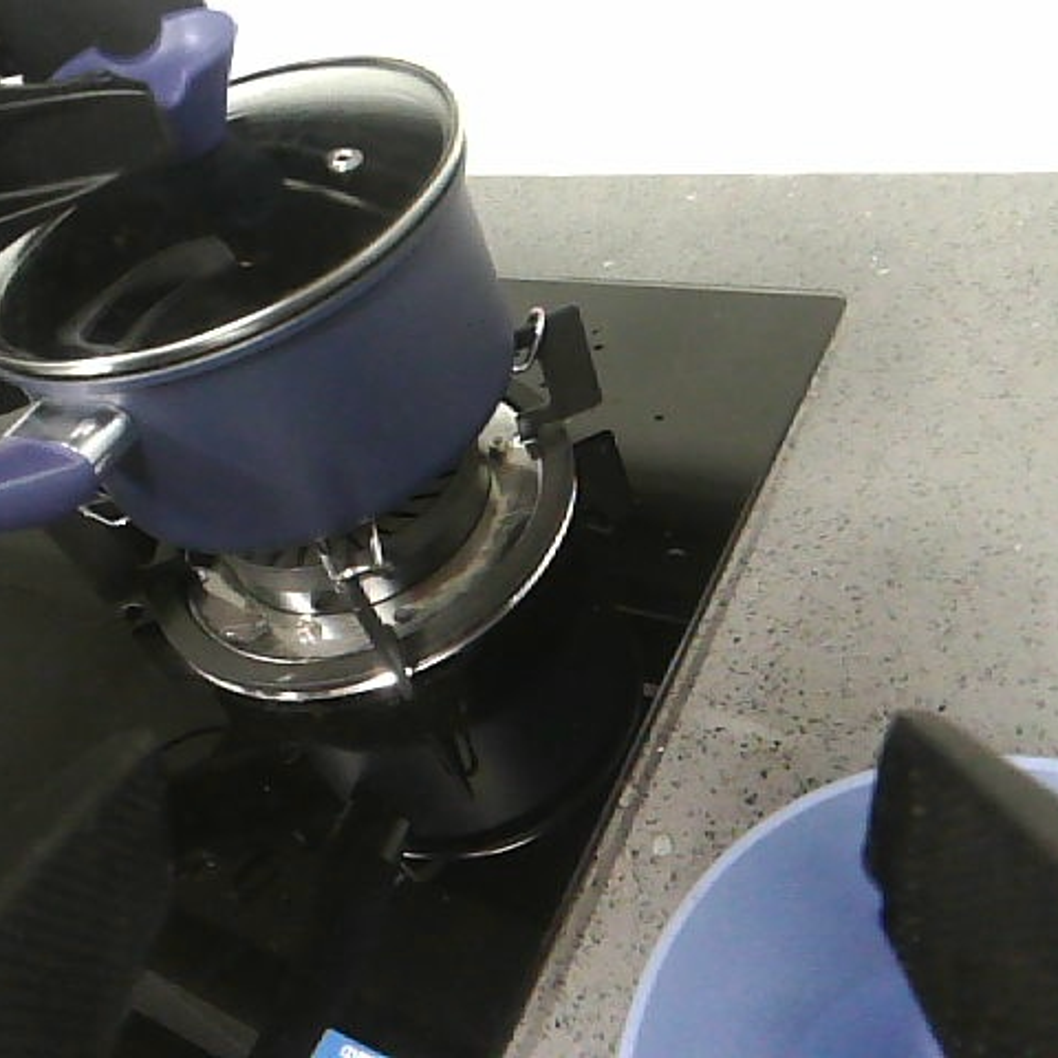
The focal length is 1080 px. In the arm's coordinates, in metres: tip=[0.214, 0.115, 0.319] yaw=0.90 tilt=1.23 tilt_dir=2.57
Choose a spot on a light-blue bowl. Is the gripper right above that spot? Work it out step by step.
Light-blue bowl: at (829, 948)
Where the gripper would land: below the image
Error right in the image ≈ 0.026 m
Error up in the image ≈ 0.053 m
Image right, in the arm's axes = (cos(yaw), sin(yaw)) = (cos(0.90), sin(0.90)) = (0.622, 0.783)
Image up, in the arm's axes = (-sin(yaw), cos(yaw)) = (-0.783, 0.622)
Move = error right × image right + error up × image up = 0.026 × (0.622, 0.783) + 0.053 × (-0.783, 0.622) = (-0.025, 0.053) m
New position = tip + move = (0.214, 0.115) + (-0.025, 0.053) = (0.189, 0.168) m
Distance to move = √((-0.025)² + 0.053²) = 0.059 m
Lined up (within 0.02 m)? 0.059 ≥ 0.02, so no
